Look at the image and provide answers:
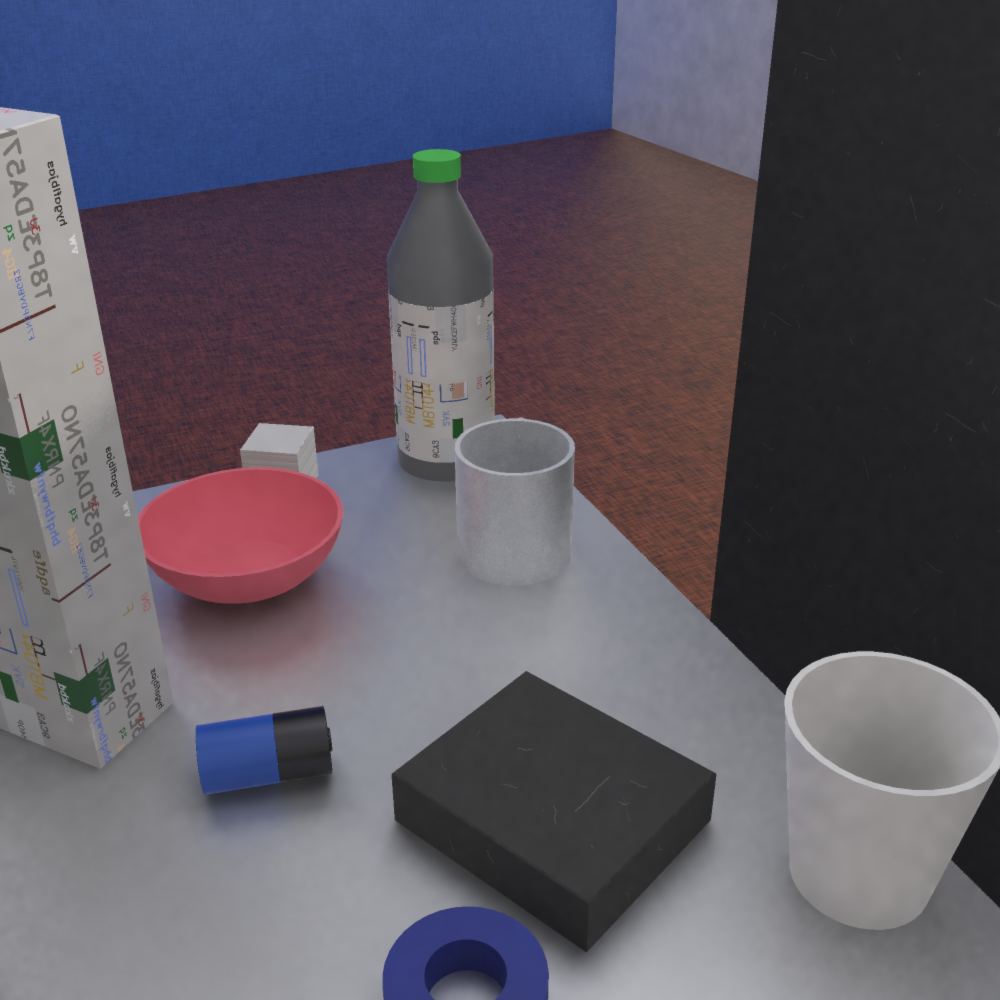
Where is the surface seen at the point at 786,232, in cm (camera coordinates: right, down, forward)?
(22.0, -20.5, 89.5)

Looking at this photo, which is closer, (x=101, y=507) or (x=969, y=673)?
(x=101, y=507)

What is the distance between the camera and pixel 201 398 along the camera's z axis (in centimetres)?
230.8

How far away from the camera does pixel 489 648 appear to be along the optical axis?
0.653 metres

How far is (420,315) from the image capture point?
0.752 m

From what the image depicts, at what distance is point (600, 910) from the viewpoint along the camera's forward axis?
47.6 cm

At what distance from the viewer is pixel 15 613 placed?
0.540m

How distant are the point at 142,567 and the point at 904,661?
1.166 ft

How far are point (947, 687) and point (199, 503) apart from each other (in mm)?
458

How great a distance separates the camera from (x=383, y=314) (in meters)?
2.680

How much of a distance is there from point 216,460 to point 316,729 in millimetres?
1606

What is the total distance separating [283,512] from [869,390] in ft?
1.405

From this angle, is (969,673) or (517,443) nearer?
(517,443)

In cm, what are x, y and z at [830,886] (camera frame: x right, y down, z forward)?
(13.7, 16.0, 48.3)

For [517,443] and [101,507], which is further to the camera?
[517,443]

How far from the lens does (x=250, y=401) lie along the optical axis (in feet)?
7.530

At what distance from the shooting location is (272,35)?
11.278 ft

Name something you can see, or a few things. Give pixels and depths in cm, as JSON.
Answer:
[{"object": "cup", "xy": [892, 741], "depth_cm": 51.5}, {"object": "mug", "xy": [514, 507], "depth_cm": 67.7}]
